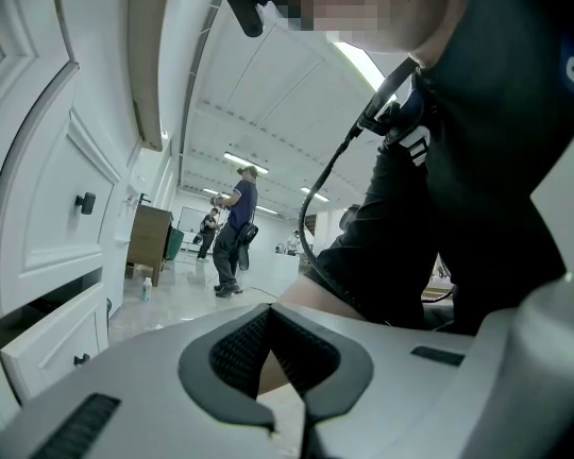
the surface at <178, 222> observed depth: 4233 mm
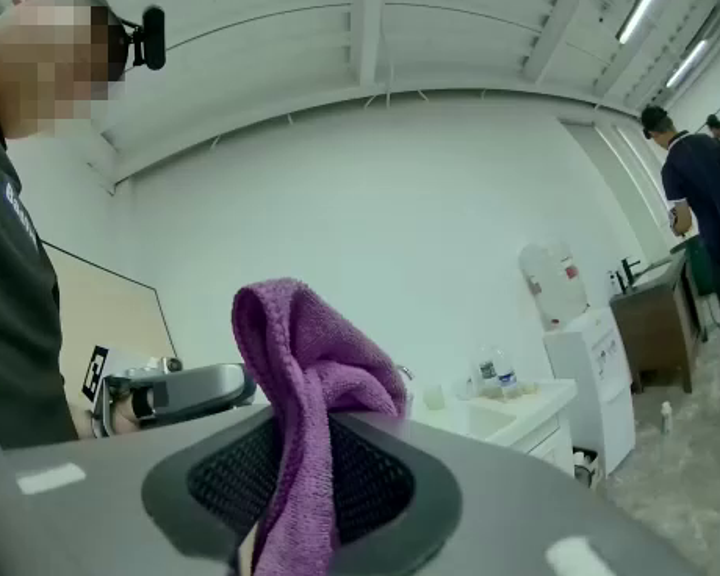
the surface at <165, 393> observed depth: 128 mm
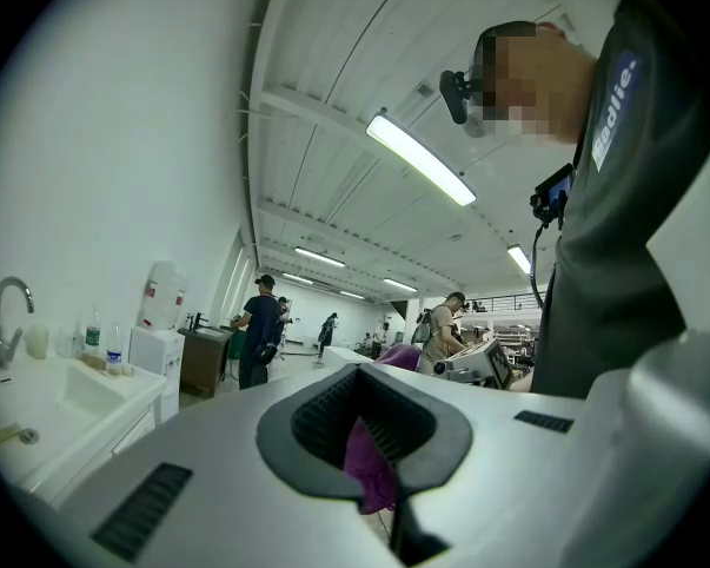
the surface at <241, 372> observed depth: 1686 mm
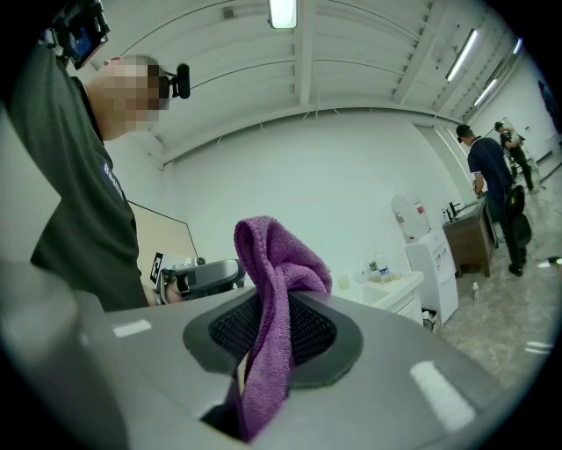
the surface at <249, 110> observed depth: 1364 mm
